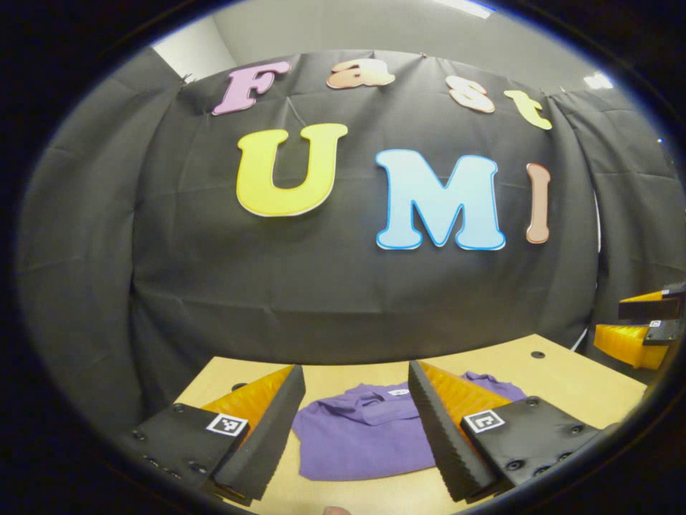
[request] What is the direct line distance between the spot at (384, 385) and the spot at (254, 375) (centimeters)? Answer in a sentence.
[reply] Going straight from the spot at (384, 385) to the spot at (254, 375) covers 34.4 centimetres.
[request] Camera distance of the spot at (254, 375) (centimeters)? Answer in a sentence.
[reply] Along the camera's viewing axis, the spot at (254, 375) is 50.8 centimetres out.
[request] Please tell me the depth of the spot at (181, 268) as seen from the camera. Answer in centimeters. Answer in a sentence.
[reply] Along the camera's viewing axis, the spot at (181, 268) is 65.1 centimetres out.
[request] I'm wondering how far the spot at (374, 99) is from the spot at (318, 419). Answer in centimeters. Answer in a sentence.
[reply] The direct distance between the spot at (318, 419) and the spot at (374, 99) works out to 104.1 centimetres.
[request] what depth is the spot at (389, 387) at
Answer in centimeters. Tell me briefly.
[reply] The depth of the spot at (389, 387) is 47.3 centimetres.
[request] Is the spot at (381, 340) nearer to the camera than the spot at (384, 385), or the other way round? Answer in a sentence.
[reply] The nearer to the camera, of the spot at (384, 385) and the spot at (381, 340), is the spot at (384, 385).
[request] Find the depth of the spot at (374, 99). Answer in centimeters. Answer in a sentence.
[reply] The camera sees the spot at (374, 99) at a depth of 61.9 centimetres.
